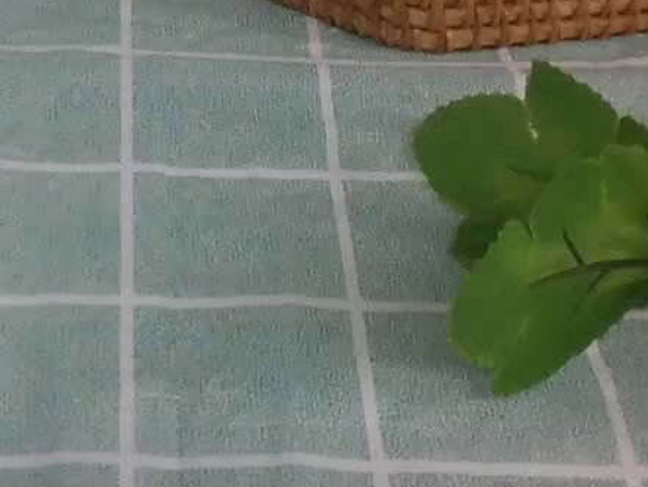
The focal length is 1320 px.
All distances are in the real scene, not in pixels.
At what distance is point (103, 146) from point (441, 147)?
7.4 centimetres

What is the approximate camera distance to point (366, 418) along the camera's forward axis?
25.0cm

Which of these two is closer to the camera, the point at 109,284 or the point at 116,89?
the point at 109,284

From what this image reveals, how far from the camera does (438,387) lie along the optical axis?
0.259m

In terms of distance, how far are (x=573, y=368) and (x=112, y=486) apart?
96mm

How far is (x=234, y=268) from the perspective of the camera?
0.272 metres

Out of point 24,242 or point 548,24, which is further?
point 548,24

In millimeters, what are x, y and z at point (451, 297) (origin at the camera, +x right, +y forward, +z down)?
(26, 277, 11)

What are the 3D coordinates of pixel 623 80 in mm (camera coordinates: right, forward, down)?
(72, 338, -40)

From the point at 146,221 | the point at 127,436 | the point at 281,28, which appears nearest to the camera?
the point at 127,436

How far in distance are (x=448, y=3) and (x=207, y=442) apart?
5.33 inches

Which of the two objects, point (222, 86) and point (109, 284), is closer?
point (109, 284)

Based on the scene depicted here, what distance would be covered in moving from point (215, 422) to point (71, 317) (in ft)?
0.121

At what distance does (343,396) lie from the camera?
0.253m

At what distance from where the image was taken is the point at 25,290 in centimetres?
25.9

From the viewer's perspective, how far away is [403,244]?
28.5 centimetres

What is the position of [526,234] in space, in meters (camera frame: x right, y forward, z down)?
(0.037, 0.251, -0.002)

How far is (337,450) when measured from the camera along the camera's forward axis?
0.798 feet

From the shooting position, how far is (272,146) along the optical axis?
0.990 ft

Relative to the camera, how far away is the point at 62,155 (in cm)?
28.8

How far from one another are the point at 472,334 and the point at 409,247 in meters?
0.040

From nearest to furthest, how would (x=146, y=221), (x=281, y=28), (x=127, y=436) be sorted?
1. (x=127, y=436)
2. (x=146, y=221)
3. (x=281, y=28)

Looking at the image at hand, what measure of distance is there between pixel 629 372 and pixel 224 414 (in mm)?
82
